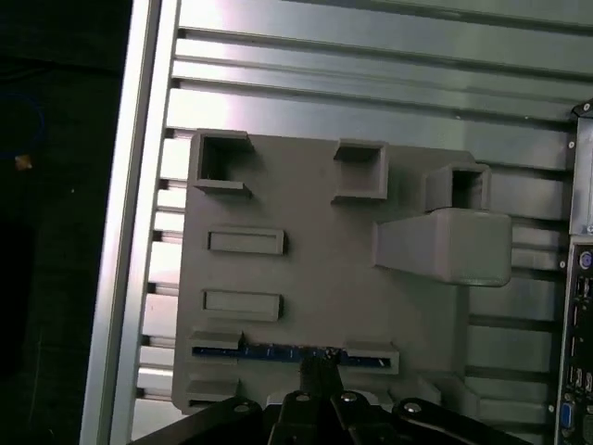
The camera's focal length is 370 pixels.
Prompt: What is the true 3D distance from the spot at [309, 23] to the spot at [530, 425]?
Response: approx. 35.5 cm

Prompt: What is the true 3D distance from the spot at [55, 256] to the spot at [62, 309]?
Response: approx. 15.4 cm

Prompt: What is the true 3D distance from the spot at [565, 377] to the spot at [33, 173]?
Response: approx. 128.1 cm

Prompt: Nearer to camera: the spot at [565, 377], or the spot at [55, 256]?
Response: the spot at [565, 377]

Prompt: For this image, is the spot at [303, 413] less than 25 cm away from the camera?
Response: yes

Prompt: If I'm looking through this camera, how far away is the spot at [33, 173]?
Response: approx. 106.5 cm

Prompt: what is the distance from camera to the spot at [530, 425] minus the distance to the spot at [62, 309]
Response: approx. -76.7 cm

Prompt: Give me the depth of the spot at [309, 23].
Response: approx. 28.5 cm

